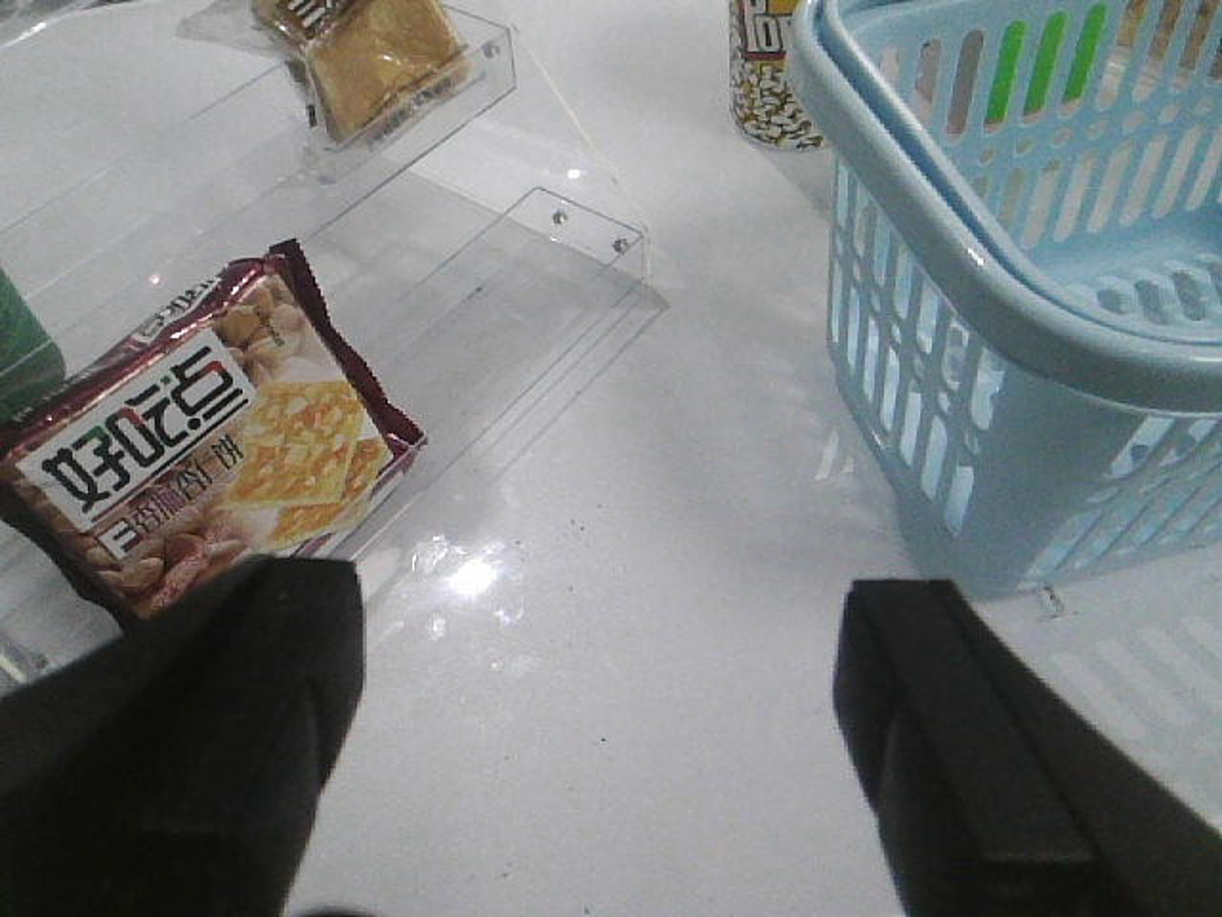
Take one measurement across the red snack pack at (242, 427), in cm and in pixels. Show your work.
True size ≈ 13.8 cm
Endpoints: (50, 555), (354, 353)
Size in the image = √((354 - 50)² + (555 - 353)²) = 365 px
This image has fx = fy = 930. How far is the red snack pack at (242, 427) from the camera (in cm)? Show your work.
Distance = focal length · true size / size in the image = 930 · 13.8 / 365 = 35.2 cm
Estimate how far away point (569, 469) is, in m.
0.46
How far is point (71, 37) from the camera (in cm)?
75.5
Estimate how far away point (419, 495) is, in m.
0.45
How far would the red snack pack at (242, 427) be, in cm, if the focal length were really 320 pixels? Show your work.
Distance = focal length · true size / size in the image = 320 · 13.8 / 365 = 12.1 cm
